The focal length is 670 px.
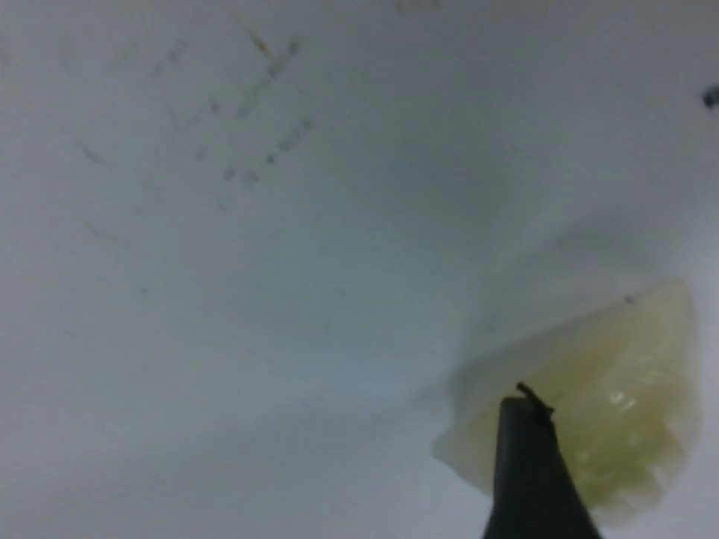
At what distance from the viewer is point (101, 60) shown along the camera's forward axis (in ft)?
0.40

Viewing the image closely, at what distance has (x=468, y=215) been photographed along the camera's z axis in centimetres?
12.6

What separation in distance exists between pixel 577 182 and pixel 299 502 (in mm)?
92

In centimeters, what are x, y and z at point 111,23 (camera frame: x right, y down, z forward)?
(-4.3, -4.2, 12.0)

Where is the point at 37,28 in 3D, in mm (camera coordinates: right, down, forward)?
(-56, -42, 122)

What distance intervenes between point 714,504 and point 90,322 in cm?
13.7

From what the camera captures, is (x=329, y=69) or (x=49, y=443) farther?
(x=49, y=443)

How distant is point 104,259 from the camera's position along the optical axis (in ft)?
0.45

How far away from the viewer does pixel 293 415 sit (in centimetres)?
14.5

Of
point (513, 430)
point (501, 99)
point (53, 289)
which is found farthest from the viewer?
point (53, 289)

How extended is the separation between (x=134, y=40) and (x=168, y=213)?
3.1cm

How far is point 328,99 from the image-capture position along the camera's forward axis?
122 mm

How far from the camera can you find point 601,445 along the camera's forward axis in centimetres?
13.4

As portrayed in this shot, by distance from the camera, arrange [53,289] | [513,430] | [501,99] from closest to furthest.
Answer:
1. [513,430]
2. [501,99]
3. [53,289]

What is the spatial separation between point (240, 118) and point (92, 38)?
28 mm

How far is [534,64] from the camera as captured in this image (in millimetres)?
116

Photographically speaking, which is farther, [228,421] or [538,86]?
[228,421]

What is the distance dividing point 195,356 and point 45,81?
0.192 ft

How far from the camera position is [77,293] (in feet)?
0.46

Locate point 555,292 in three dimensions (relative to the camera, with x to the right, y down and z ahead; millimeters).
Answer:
(38, 4, 130)

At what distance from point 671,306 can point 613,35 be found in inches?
2.04

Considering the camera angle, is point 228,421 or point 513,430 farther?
point 228,421

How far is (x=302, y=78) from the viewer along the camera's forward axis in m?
0.12
